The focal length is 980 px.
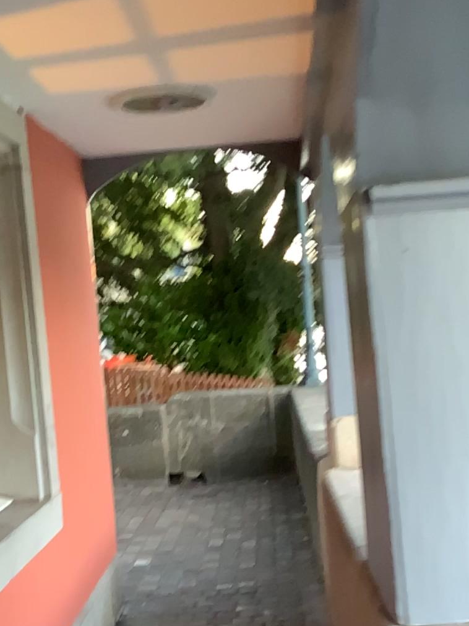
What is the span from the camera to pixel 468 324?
2.06 metres

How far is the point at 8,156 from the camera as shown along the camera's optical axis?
3.39m

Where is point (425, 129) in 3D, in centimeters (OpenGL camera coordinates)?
(38, 36, -200)

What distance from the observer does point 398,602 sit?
7.13ft

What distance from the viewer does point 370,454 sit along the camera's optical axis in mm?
2430

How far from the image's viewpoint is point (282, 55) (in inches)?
122

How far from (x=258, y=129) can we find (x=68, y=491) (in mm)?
1766

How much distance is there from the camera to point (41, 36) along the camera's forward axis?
2.75 metres

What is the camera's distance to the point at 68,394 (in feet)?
13.0

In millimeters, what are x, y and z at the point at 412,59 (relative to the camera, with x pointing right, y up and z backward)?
(327, 464, -1854)

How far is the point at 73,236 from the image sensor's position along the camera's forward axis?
4.16 meters

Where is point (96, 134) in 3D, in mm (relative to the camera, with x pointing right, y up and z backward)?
(-596, 771, -4296)

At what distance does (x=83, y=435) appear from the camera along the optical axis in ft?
13.6
